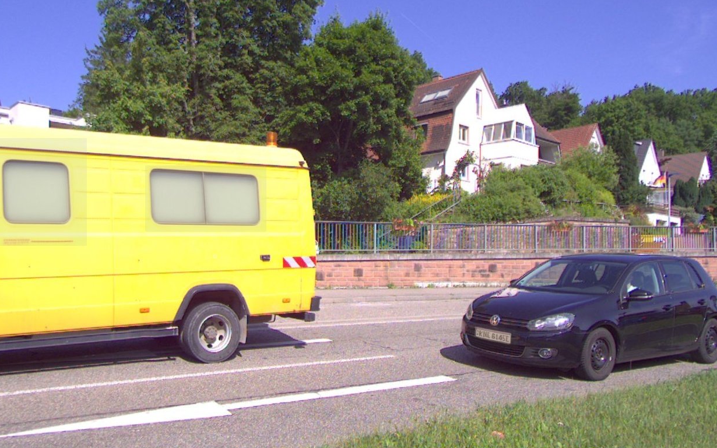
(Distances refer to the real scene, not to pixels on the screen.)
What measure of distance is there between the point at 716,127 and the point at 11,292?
89263 mm

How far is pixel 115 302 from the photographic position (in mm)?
6317

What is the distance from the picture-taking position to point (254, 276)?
295 inches

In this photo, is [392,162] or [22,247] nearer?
[22,247]

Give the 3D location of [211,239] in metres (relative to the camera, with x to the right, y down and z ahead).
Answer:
(-1.86, 0.18, 7.09)

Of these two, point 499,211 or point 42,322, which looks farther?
point 499,211

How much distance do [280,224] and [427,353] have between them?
264 centimetres

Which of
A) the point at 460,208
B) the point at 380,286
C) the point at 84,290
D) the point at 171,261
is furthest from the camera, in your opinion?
the point at 460,208

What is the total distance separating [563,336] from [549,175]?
26.4m

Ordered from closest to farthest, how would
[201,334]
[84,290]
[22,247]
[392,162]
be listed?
[22,247], [84,290], [201,334], [392,162]

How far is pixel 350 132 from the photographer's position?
33.0 metres

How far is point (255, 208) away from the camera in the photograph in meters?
7.55

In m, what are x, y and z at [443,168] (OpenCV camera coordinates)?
(5.51, -3.51, 39.19)

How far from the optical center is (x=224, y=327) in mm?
7306

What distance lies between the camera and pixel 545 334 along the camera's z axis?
7.06 m

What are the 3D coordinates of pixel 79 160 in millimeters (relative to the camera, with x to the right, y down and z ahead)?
(-3175, -702, 6218)

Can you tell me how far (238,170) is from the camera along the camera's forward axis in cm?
748

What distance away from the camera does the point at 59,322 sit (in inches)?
234

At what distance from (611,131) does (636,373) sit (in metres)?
66.0

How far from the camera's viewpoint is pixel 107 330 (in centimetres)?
637

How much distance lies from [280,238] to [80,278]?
2651 millimetres

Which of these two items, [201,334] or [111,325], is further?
[201,334]

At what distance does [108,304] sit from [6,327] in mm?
1074
